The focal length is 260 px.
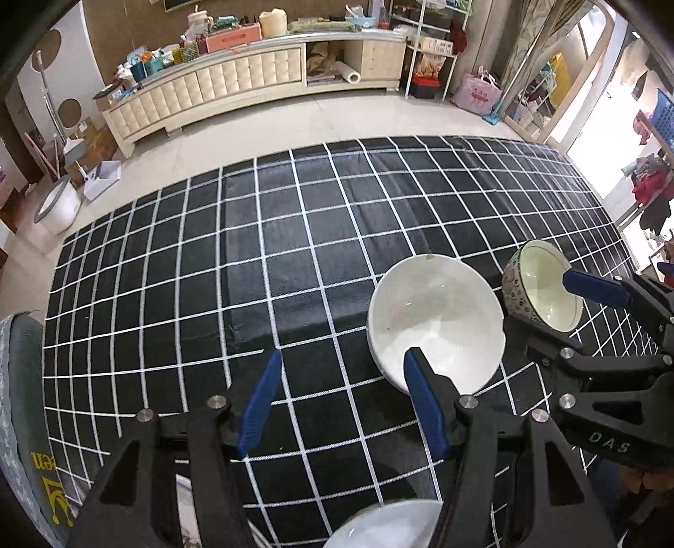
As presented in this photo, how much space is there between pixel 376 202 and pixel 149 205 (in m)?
0.32

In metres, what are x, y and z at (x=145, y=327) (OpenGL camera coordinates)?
(-0.207, -0.047, -0.213)

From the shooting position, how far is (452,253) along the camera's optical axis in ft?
0.87

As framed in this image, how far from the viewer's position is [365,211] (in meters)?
0.28

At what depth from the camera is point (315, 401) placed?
0.648ft

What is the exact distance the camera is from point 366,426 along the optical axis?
19.0 cm

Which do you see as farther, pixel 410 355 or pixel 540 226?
pixel 540 226

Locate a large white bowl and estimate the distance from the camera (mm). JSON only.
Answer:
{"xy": [436, 325], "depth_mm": 226}

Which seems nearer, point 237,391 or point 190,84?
point 237,391

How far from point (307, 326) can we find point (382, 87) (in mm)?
1629

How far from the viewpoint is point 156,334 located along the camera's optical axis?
0.691ft

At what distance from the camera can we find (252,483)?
0.527ft

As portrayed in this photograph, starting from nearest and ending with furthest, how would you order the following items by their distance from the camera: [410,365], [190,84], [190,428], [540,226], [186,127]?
[190,428] → [410,365] → [540,226] → [190,84] → [186,127]

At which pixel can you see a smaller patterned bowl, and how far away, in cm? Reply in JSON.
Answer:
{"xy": [544, 291], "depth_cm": 23.8}

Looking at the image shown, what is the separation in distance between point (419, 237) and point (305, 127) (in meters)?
1.06

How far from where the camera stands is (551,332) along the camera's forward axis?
0.303 feet

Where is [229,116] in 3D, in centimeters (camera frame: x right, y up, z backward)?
(-61.2, 91.8, -110.7)

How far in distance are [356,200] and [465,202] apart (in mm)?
147

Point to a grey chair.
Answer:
(21, 401)

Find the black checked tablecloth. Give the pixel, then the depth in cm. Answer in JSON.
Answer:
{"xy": [295, 253], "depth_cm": 25.6}

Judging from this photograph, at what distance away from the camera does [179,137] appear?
3.415ft
